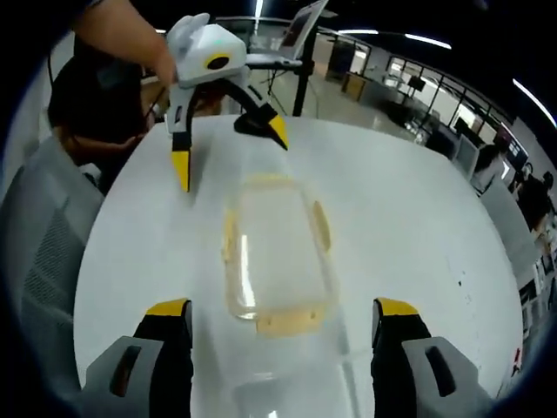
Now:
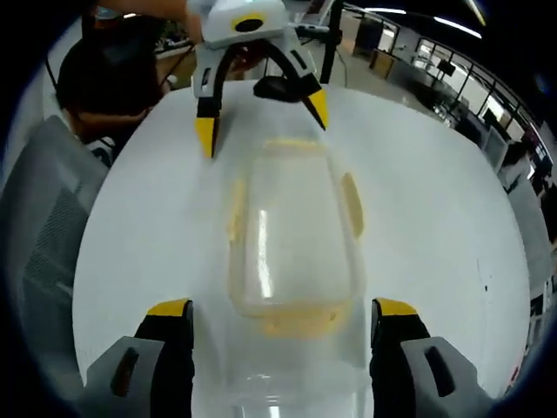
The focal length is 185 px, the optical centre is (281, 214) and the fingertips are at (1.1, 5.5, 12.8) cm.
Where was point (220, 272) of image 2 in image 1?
[213, 286]
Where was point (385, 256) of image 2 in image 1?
[353, 264]
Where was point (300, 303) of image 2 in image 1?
[285, 306]
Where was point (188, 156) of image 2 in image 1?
[167, 188]
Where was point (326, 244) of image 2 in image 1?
[302, 258]
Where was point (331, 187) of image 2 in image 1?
[304, 214]
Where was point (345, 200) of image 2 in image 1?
[315, 223]
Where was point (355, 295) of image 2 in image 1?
[331, 297]
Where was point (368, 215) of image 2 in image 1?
[335, 233]
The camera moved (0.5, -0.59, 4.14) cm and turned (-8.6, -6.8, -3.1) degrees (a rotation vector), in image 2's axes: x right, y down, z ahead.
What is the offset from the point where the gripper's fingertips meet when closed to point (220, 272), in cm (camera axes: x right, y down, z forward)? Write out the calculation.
Same point in image 1: (213, 286)
Lens distortion: too large to triangulate
Depth ≈ 14.1 cm
Right of the camera ≈ -5.0 cm
Down from the camera ≈ 4.8 cm
From the fingertips = (right, down, depth) - fingertips = (-5.0, 4.8, 14.1) - (1.1, 5.5, 12.8) = (-6.1, -0.7, 1.3) cm
Between the fingers? no
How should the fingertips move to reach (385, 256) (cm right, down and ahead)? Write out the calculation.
Same point in image 1: (353, 264)
Lens distortion: noticeable, but triangulation still works here
Corrected for the turn = (353, 264) rotated by (8.6, 6.8, 3.1) degrees = (375, 241)
Parallax in y = 241 - 256 = -15 px
Pixels from centre = 241 - 214 = 27 px
Depth = (focal length * move down - pixels from centre * move ahead) / parallax = (185 * (-0.59) - 27 * 4.14) / (-15) = (-109.15 - 111.78) / (-15) = -220.93 / (-15) = 14.7 cm
Right of the camera ≈ 9.5 cm
Down from the camera ≈ 3.9 cm
From the fingertips = (right, down, depth) - fingertips = (9.5, 3.9, 14.7) - (1.1, 5.5, 12.8) = (8.4, -1.6, 1.9) cm
Between the fingers? no
